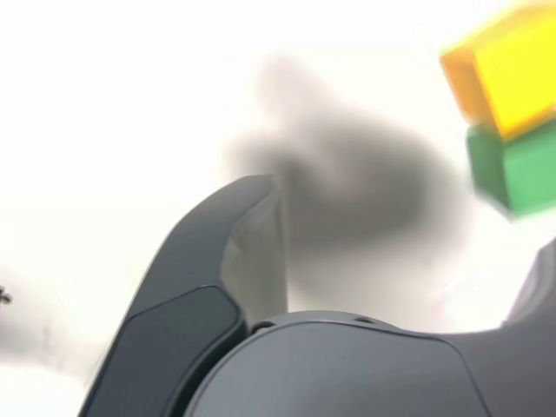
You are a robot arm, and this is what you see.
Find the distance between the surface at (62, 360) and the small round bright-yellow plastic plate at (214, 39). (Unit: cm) no small round bright-yellow plastic plate in view
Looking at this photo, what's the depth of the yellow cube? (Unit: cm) 14.3 cm
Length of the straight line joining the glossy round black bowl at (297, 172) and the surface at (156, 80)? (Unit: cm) no glossy round black bowl visible
